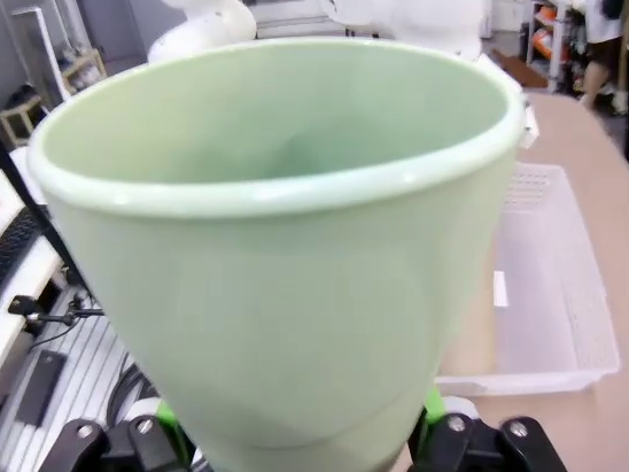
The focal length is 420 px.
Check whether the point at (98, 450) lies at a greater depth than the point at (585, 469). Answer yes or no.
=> No.
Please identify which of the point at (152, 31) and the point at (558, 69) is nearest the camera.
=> The point at (558, 69).
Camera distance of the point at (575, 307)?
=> 43.9 cm.
